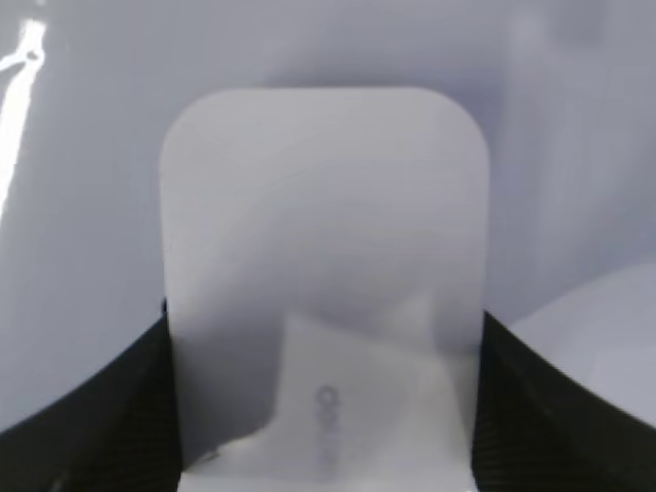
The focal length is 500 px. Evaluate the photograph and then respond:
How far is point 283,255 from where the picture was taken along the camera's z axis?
3.72 inches

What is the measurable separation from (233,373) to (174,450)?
18mm

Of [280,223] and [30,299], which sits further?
[30,299]

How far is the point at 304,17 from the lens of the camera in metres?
0.120

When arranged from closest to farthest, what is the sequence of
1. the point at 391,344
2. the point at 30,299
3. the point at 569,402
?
the point at 569,402
the point at 391,344
the point at 30,299

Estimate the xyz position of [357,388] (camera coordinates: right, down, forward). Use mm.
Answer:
(5, 32, 99)

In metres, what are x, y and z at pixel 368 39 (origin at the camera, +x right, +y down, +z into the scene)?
(0.009, -0.045, 0.120)

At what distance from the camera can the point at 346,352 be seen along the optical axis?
0.321 feet

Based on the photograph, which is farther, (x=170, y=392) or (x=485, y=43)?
(x=485, y=43)

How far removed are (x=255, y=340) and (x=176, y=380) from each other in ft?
0.060

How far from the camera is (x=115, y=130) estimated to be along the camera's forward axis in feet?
0.427

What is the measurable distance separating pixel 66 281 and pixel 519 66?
0.133 metres

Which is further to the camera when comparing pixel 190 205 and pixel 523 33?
pixel 523 33

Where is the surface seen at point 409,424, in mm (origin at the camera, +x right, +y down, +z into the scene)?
(16, 39, 101)

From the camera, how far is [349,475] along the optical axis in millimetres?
103

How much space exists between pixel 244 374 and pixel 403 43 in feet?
0.272

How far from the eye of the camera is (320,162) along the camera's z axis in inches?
3.60

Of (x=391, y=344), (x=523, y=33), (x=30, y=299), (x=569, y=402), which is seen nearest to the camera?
(x=569, y=402)

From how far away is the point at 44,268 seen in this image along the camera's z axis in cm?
14.3

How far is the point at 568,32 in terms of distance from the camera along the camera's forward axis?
117 mm

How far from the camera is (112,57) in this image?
125mm

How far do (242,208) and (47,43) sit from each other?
75mm

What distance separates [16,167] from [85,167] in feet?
0.062
